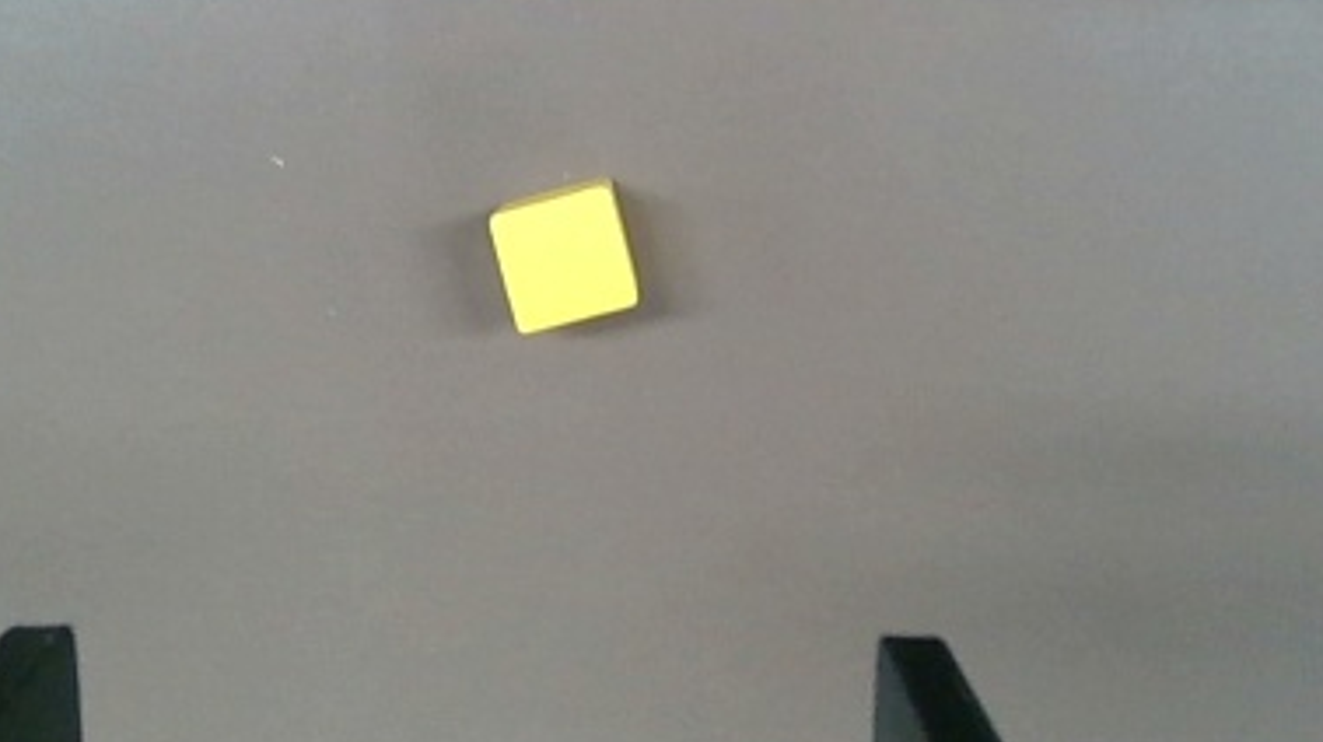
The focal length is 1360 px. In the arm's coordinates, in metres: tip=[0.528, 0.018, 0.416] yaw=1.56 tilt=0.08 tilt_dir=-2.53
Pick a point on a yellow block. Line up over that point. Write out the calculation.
Yellow block: at (565, 257)
Going straight down, the gripper lands at: (589, 284)
Offset right in the image ≈ -0.009 m
Offset up in the image ≈ 0.011 m
Image right, in the arm's axes = (cos(yaw), sin(yaw)) = (cos(1.56), sin(1.56)) = (0.011, 1.000)
Image up, in the arm's axes = (-sin(yaw), cos(yaw)) = (-1.000, 0.011)
Move = offset right × image right + offset up × image up = -0.009 × (0.011, 1.000) + 0.011 × (-1.000, 0.011) = (-0.011, -0.009) m
New position = tip + move = (0.528, 0.018) + (-0.011, -0.009) = (0.517, 0.009) m
Length of the move = √((-0.011)² + (-0.009)²) = 0.014 m
Already lined up (within 0.02 m)? 0.014 < 0.02, so yes
